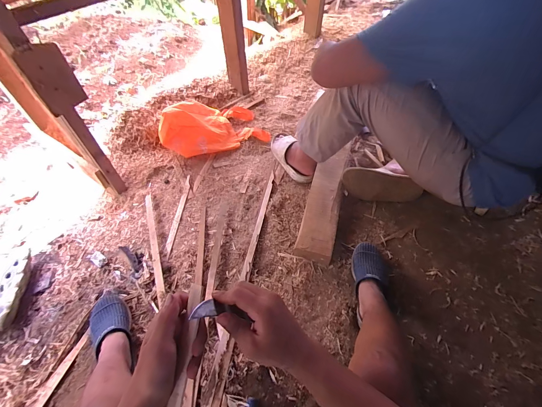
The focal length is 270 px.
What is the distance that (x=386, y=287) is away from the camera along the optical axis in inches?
31.68

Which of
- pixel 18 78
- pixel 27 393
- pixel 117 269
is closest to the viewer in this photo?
pixel 27 393

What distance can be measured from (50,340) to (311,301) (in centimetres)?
80.0

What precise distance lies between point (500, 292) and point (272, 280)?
683 millimetres

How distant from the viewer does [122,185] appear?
1.159 metres

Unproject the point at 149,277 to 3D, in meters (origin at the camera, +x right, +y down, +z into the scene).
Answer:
(-0.407, 0.249, 0.913)

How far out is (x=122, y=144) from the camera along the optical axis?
4.039 ft

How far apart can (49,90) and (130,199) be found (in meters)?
0.488

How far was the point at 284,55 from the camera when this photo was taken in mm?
1813

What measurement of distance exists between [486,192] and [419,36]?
0.424 m

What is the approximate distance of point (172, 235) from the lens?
3.368ft

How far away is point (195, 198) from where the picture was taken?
44.60 inches

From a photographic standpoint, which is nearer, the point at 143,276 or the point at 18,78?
the point at 143,276

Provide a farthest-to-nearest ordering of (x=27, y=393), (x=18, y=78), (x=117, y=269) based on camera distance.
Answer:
(x=18, y=78) → (x=117, y=269) → (x=27, y=393)

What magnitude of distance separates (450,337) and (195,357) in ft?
2.467

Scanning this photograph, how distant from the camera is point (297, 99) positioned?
1.587 metres

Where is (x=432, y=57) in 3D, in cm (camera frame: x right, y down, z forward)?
(37.0, -33.5, 62.6)

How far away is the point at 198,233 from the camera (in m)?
1.030

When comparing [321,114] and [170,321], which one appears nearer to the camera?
[170,321]

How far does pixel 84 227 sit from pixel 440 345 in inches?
51.93

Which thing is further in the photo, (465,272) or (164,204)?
(164,204)

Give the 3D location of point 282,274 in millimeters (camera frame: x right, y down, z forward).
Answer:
(38, 232, 895)

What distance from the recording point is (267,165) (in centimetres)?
123.6
